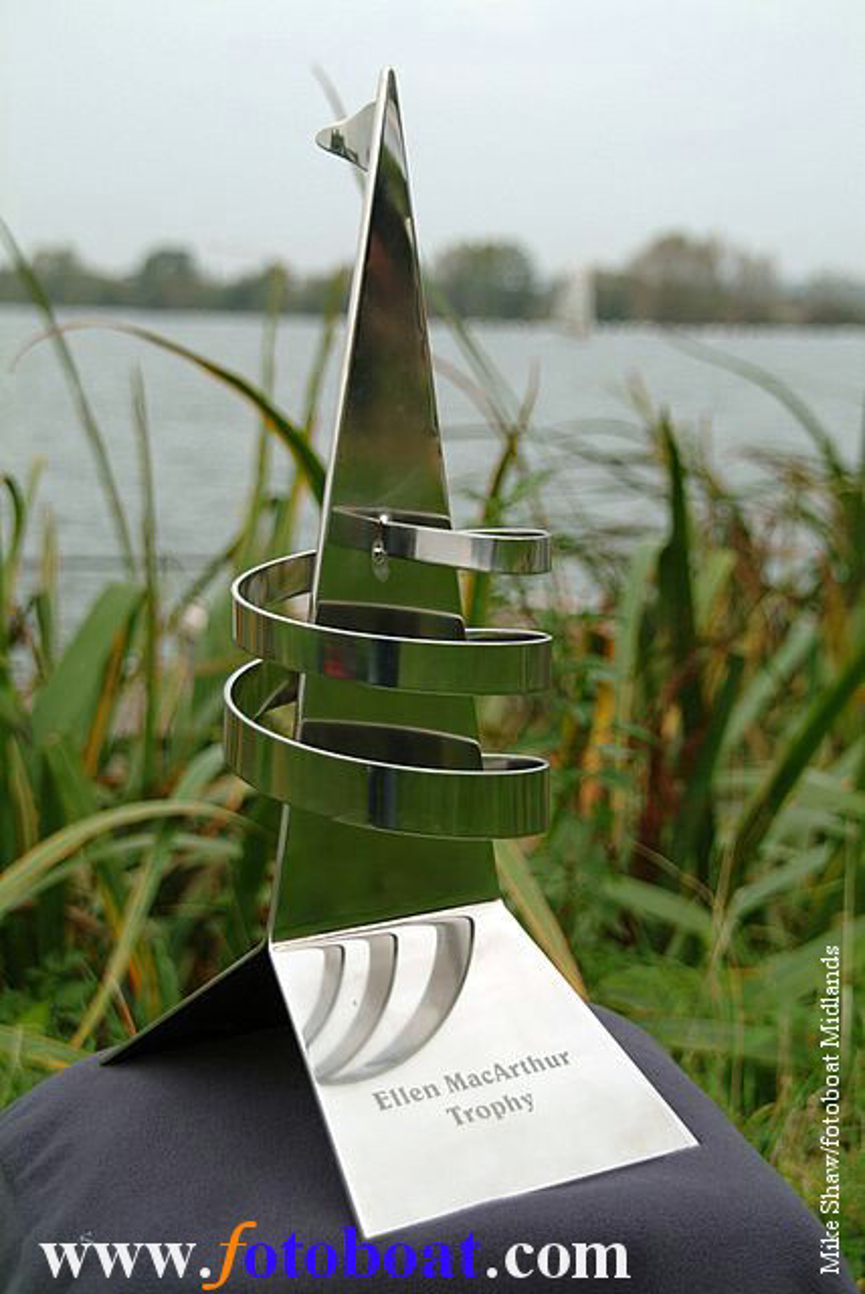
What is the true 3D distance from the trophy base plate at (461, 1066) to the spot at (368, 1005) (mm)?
34 mm
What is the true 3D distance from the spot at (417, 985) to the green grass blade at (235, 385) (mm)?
411 mm
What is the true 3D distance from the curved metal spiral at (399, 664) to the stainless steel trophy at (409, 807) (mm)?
43 mm
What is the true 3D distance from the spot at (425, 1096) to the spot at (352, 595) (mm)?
159 mm
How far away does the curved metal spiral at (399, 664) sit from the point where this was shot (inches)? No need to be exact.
25 in
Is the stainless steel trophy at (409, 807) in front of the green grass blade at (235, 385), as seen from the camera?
yep
